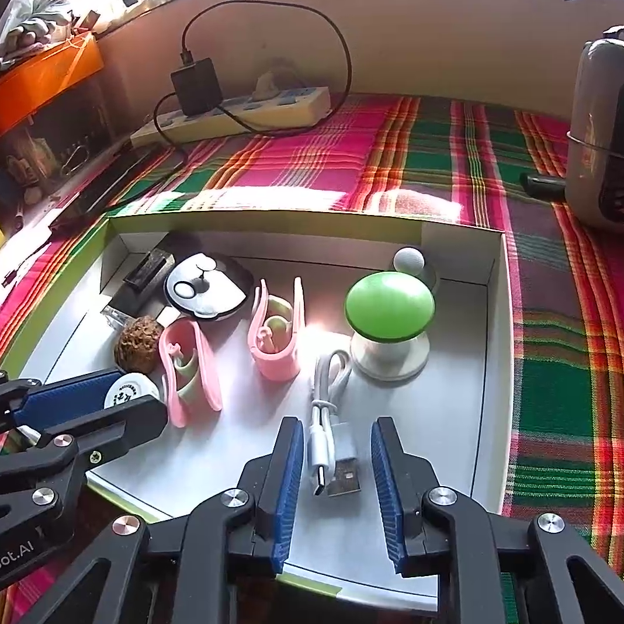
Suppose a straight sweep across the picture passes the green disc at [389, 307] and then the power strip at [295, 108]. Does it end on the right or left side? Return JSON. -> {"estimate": "left"}
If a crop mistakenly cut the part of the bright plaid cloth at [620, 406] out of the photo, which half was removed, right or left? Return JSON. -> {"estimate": "right"}
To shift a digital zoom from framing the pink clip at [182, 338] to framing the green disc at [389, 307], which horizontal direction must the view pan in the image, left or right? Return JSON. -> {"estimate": "right"}
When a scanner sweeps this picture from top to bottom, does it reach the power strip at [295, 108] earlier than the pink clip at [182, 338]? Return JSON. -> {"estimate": "yes"}
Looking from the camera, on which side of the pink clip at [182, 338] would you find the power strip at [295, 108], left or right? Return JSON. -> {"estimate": "right"}
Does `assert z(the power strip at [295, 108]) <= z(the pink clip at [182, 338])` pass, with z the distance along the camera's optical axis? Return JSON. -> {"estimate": "no"}
